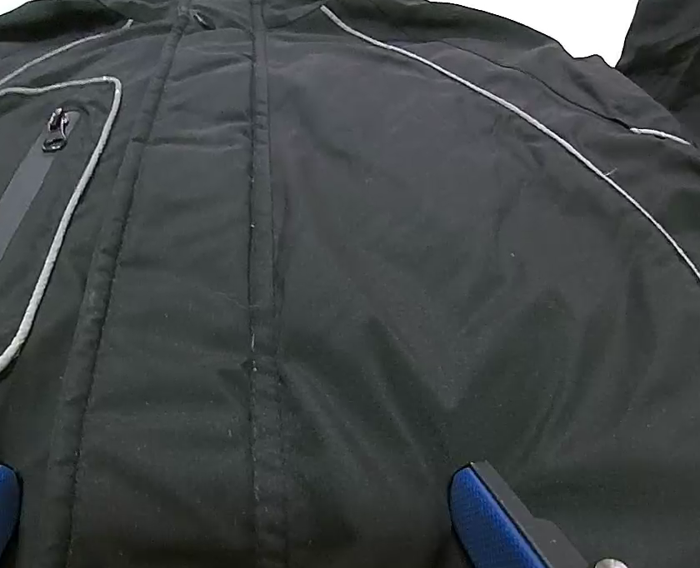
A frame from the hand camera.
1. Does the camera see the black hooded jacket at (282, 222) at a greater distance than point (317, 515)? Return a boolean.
true
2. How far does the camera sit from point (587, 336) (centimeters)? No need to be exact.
around 12 centimeters
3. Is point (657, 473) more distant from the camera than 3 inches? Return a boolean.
true
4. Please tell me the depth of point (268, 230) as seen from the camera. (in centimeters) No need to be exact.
around 14 centimeters
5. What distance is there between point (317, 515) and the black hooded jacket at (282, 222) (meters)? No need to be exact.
around 0.08 meters
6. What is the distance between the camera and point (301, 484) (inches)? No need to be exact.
around 3 inches
